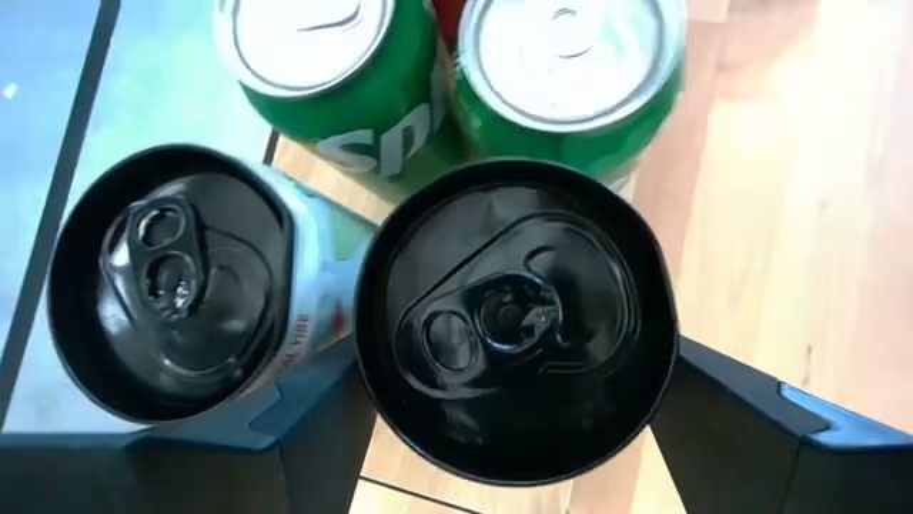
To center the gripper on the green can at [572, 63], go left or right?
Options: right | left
right

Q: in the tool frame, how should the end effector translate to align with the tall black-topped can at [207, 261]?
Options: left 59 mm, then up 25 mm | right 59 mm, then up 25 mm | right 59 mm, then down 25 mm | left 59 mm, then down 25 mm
left 59 mm, then up 25 mm

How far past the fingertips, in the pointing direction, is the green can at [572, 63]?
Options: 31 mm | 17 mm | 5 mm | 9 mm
31 mm

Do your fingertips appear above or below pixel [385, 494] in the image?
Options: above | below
above

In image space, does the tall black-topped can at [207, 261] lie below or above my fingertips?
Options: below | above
above

